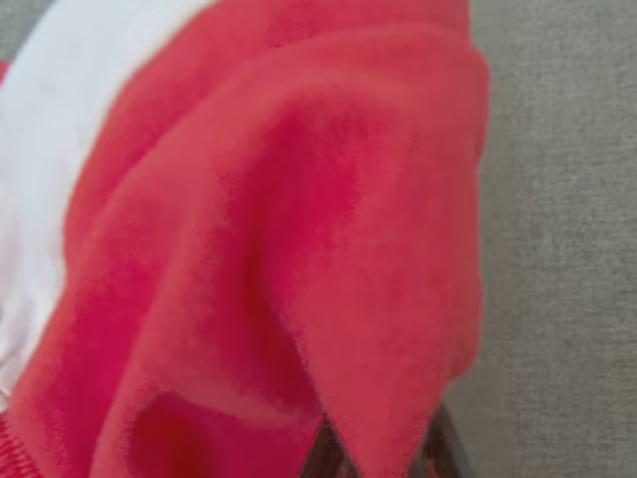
### Estimate depth: the surface at [85, 133].
A. 12.3 centimetres B. 2.6 centimetres C. 5.7 centimetres
A. 12.3 centimetres

### What depth does the camera see the surface at [51, 105] at?
A. 21.3 centimetres B. 12.8 centimetres
B. 12.8 centimetres

### is the camera less than 6 centimetres away from the surface at [623, 416]
A. No B. Yes
A. No

### The surface at [56, 174] or the surface at [526, 23]: which one is farther away from the camera?
A. the surface at [56, 174] B. the surface at [526, 23]
B. the surface at [526, 23]

### Guess how far the surface at [107, 11] is from the lens.
A. 12.4 centimetres B. 26.6 centimetres C. 57.4 centimetres
A. 12.4 centimetres

